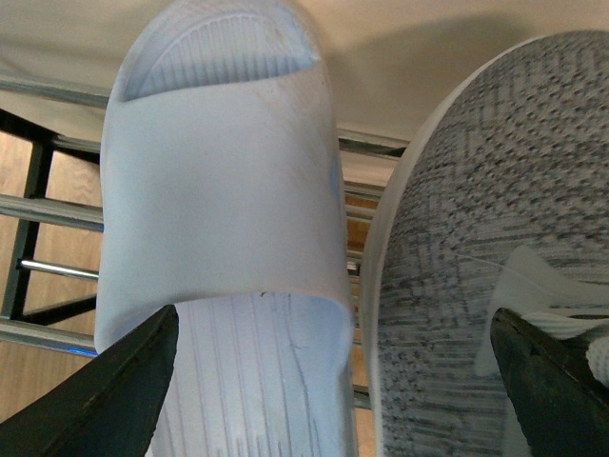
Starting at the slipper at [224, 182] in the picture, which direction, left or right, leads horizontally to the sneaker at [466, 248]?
Right
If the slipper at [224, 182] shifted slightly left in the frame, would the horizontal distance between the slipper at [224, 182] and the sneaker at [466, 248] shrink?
No
